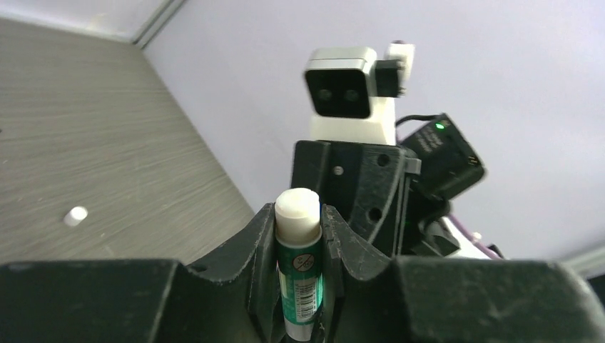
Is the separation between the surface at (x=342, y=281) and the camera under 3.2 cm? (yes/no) No
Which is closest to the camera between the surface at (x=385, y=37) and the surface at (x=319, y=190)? surface at (x=319, y=190)
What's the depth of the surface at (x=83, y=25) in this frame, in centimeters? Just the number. 65.9
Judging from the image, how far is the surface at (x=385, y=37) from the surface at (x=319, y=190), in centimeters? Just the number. 59.2
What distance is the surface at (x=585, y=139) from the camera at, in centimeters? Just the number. 60.9
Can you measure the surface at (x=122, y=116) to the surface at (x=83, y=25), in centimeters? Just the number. 23.7
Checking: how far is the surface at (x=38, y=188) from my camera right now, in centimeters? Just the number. 41.9
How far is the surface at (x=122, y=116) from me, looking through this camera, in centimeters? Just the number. 61.6
